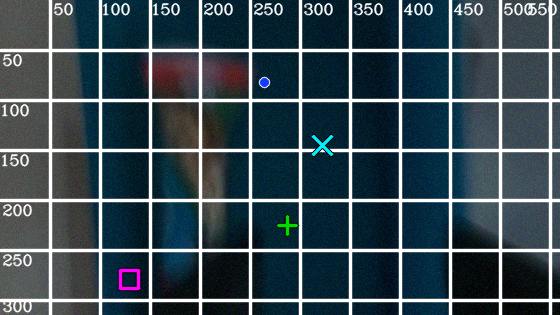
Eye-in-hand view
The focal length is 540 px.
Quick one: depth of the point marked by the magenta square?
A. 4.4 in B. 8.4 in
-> B. 8.4 in
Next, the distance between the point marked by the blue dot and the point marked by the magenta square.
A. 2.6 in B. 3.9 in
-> B. 3.9 in
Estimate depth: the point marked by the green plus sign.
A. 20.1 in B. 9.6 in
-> B. 9.6 in
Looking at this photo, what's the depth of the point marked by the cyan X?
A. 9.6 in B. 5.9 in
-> A. 9.6 in
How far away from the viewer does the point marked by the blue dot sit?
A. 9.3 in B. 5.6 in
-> A. 9.3 in
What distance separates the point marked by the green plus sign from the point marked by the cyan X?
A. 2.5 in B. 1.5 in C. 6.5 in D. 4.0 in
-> B. 1.5 in
